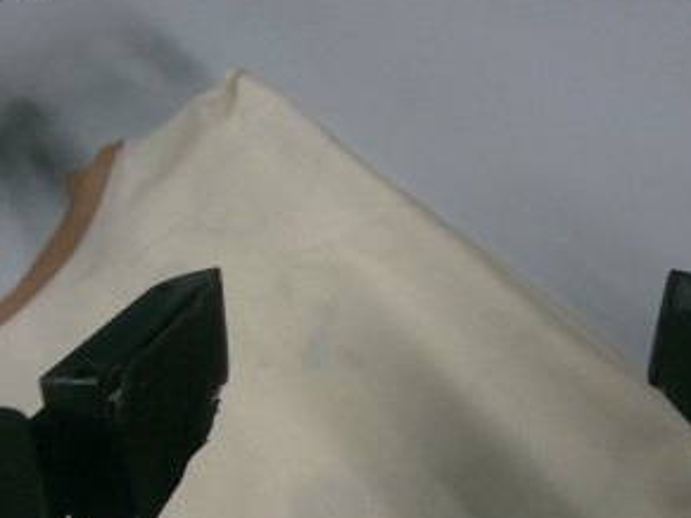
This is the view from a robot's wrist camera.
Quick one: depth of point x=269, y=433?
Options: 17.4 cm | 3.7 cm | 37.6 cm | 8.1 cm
17.4 cm
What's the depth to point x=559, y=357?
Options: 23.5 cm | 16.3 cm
16.3 cm
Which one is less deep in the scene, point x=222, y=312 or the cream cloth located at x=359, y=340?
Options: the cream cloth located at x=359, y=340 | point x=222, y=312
point x=222, y=312
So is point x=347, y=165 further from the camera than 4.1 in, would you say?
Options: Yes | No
Yes
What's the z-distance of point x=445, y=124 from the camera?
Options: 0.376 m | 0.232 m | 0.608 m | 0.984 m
0.232 m
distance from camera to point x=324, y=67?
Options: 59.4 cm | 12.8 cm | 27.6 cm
27.6 cm
